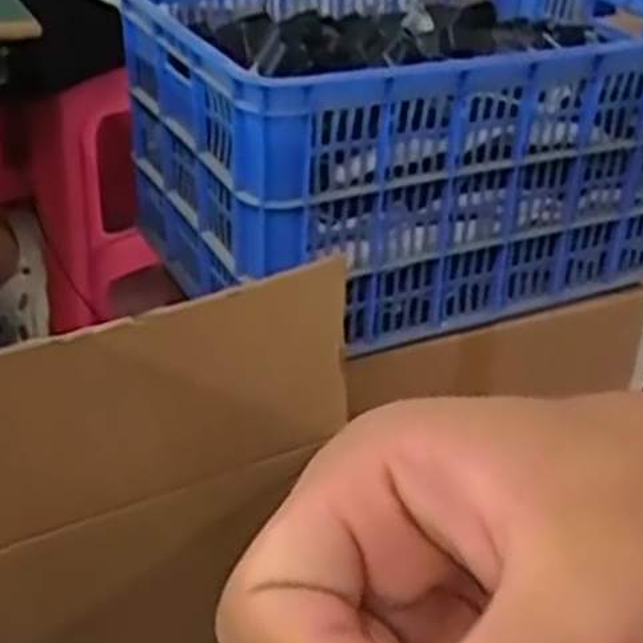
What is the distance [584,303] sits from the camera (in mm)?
1082

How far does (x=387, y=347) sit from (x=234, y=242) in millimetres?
191

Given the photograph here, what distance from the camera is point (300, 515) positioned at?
0.184 meters

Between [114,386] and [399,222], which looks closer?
[114,386]

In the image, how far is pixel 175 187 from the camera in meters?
1.041

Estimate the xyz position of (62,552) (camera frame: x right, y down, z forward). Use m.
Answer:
(-0.206, 0.184, 0.802)

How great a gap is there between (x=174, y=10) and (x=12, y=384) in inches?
19.34

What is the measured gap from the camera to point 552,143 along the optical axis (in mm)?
973

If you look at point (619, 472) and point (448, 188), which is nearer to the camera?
point (619, 472)

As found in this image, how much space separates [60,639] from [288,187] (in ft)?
1.378

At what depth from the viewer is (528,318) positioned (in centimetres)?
105.0

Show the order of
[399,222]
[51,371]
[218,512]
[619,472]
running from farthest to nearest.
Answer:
[399,222] > [218,512] > [51,371] > [619,472]

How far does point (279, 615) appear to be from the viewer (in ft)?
0.573

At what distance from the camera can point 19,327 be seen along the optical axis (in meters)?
1.632

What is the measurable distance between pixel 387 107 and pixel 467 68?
3.40 inches

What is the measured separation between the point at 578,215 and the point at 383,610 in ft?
2.947

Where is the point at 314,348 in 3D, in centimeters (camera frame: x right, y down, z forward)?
(-0.6, 2.3, 84.0)

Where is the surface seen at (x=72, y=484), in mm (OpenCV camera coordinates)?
(-193, 127, 783)

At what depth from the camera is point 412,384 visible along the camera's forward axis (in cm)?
98.7

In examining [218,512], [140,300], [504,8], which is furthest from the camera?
[140,300]

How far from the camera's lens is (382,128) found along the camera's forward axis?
2.851 ft

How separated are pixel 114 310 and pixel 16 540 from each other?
97.0cm
